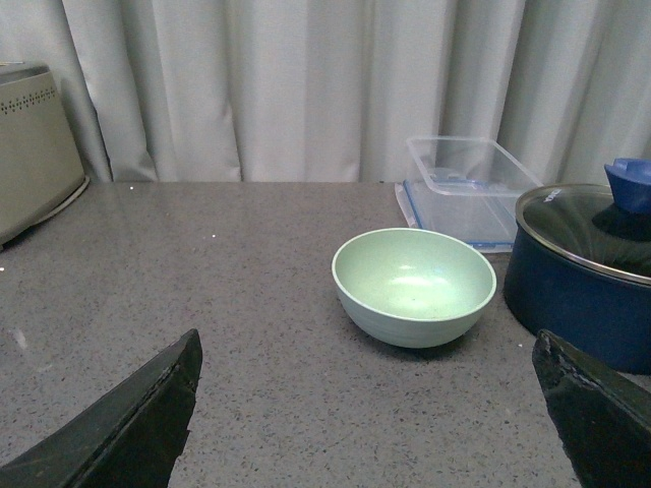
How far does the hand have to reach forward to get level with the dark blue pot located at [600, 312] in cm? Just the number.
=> 16.5
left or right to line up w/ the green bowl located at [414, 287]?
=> right
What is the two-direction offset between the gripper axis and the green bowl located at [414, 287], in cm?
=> 7.8 right, 16.3 down
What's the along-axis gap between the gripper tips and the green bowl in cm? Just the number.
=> 25.2
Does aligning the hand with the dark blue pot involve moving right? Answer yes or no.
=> yes
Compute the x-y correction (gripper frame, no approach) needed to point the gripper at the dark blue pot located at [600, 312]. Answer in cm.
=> 20.0 right, 12.4 down
